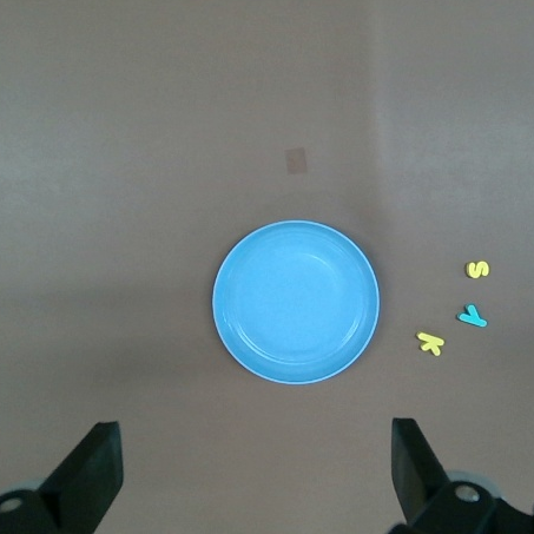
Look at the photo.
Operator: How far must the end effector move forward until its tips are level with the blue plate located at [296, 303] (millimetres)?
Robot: approximately 394 millimetres
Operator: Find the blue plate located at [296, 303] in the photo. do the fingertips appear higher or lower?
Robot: lower
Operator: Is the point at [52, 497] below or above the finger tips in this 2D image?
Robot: below
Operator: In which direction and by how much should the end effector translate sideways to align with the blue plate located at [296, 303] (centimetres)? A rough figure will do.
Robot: right: 2 centimetres
